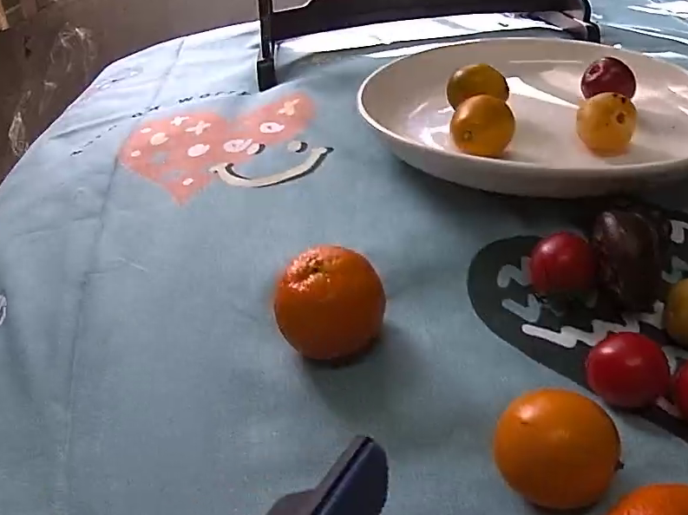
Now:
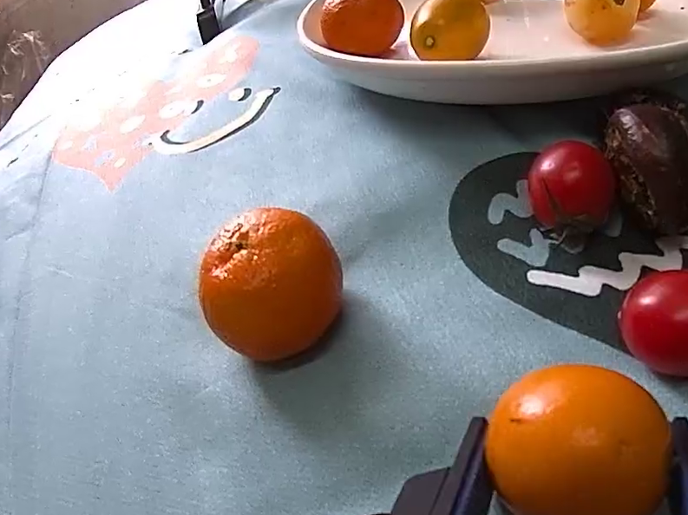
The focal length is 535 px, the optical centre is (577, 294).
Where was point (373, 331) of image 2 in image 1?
[402, 351]
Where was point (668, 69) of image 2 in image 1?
[651, 182]
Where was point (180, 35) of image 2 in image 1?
[239, 77]
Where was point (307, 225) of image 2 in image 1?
[366, 265]
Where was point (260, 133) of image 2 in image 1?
[316, 184]
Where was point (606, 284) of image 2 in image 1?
[579, 341]
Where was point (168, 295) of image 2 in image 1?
[234, 298]
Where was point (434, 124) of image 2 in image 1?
[461, 202]
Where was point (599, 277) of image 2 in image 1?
[575, 335]
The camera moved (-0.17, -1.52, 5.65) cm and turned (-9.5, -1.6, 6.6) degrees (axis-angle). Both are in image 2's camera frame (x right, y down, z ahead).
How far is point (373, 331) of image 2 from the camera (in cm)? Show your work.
Match in image 1: (402, 351)
Lens distortion: too large to triangulate
Estimated depth: about 15.1 cm
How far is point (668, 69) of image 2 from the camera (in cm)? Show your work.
Match in image 1: (651, 182)
Lens distortion: too large to triangulate
Estimated depth: about 19.9 cm
